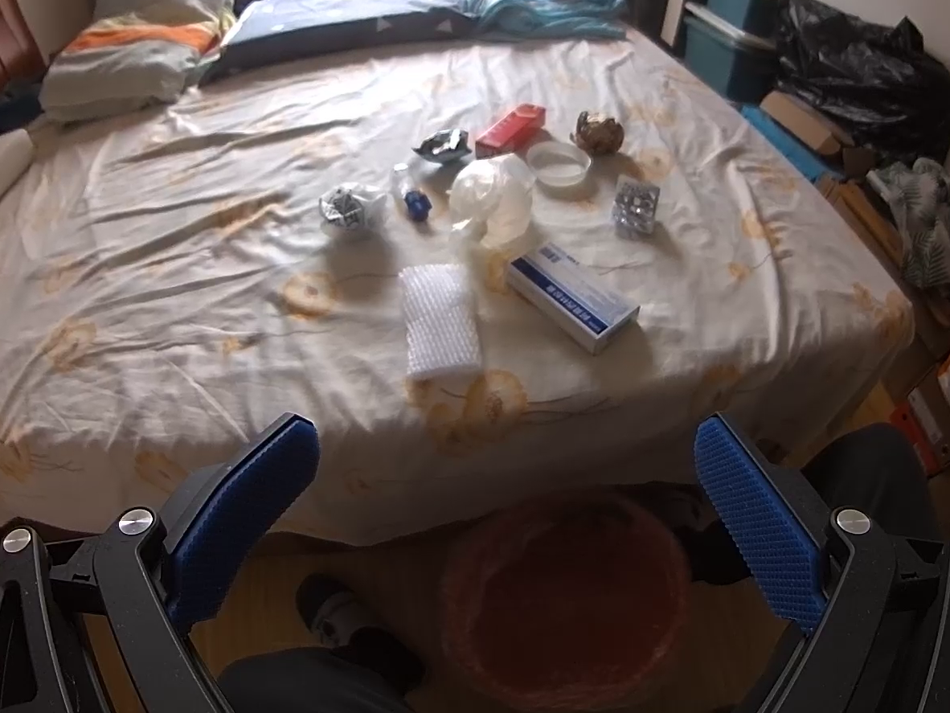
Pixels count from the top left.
| the bubble-wrap roll width, estimated | 7 cm |
| sensor-to-white-and-blue medicine box at 573,294 distance | 49 cm |
| viewer distance to the crumpled white plastic bag | 51 cm |
| distant one of the bubble-wrap roll, the red box at 511,129 | The red box |
